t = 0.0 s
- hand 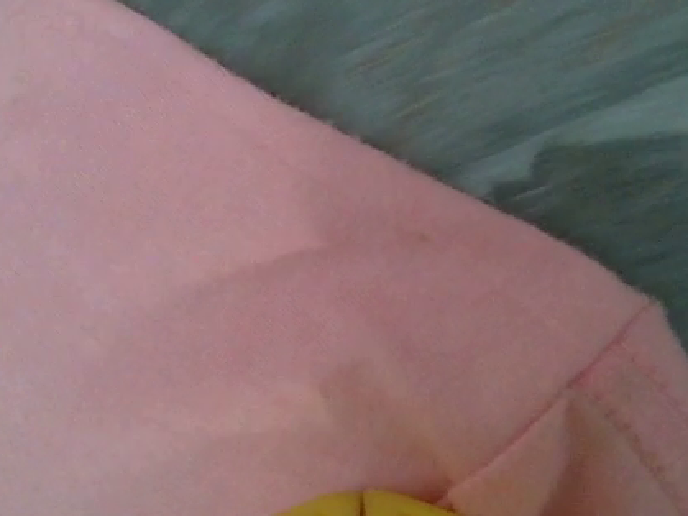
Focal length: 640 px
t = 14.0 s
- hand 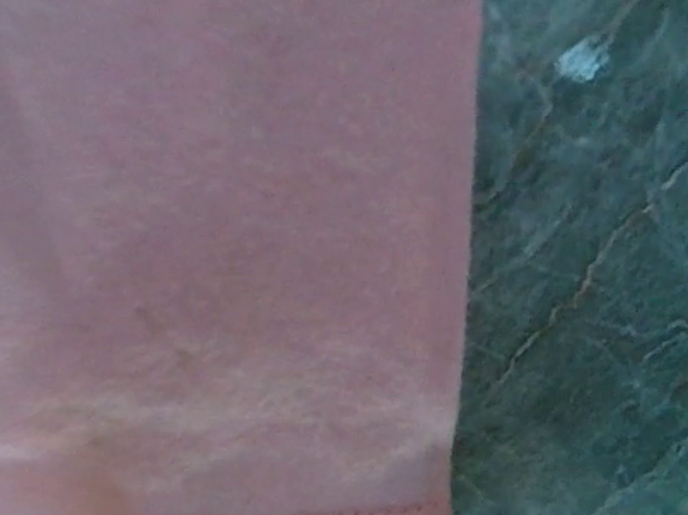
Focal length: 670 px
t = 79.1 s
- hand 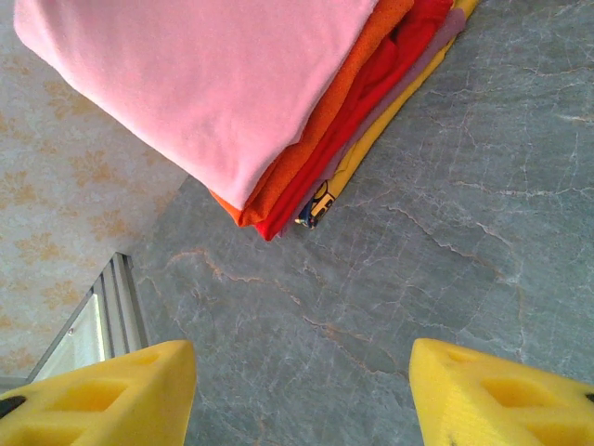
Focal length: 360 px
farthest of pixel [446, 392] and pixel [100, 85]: pixel [100, 85]
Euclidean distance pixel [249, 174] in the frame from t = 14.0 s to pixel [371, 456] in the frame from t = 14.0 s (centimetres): 4.5
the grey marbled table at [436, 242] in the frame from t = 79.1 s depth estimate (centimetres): 23.4
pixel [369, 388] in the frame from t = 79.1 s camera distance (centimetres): 22.6
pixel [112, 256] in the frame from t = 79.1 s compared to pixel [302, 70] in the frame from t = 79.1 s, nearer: pixel [302, 70] in the frame from t = 79.1 s
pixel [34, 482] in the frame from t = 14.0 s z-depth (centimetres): 9.0
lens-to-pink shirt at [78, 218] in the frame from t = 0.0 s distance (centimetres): 10.4
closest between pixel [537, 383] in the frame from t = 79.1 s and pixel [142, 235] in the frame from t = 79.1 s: pixel [537, 383] in the frame from t = 79.1 s
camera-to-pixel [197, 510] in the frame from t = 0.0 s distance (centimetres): 10.1
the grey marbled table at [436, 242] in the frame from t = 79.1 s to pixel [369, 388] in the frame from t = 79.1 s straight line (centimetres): 10.2
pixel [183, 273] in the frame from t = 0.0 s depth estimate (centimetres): 9.8
